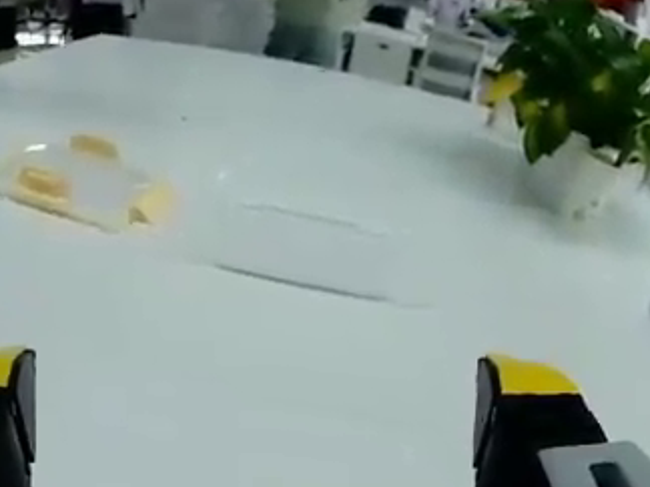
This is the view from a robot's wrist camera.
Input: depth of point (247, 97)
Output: 73.7 centimeters
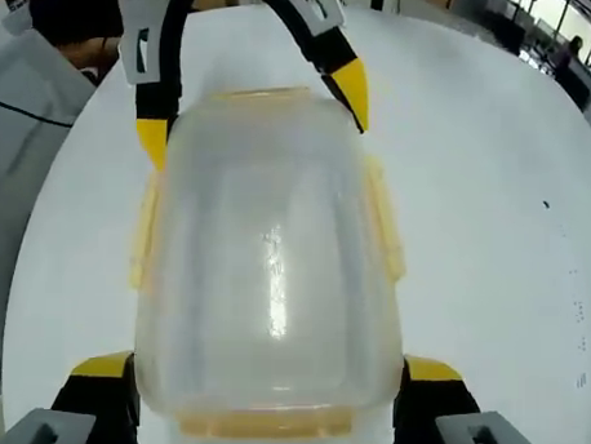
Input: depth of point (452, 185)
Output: 22.2 centimeters
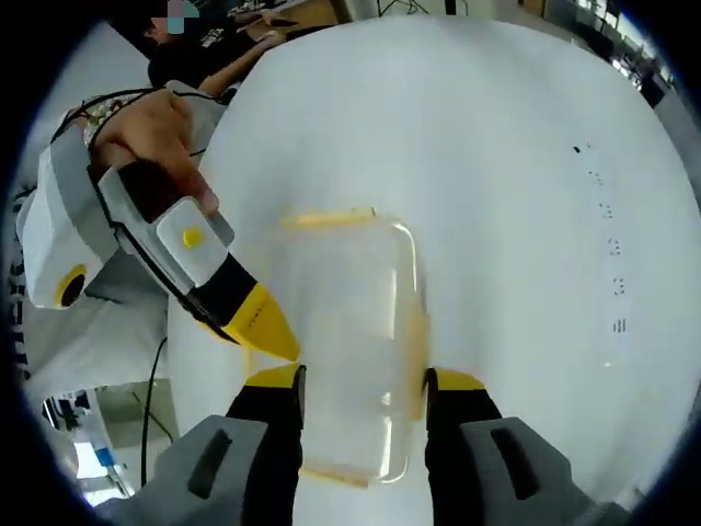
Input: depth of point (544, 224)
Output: 16.5 centimeters
